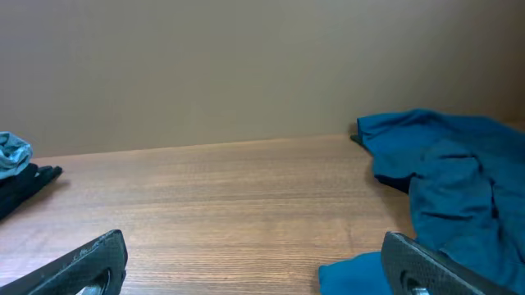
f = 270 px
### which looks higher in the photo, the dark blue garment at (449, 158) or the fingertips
the dark blue garment at (449, 158)

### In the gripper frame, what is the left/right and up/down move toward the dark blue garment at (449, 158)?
right 27.4 cm / down 10.5 cm

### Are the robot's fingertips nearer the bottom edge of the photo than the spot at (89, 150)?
yes

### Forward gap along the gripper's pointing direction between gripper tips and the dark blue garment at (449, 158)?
27.3 cm

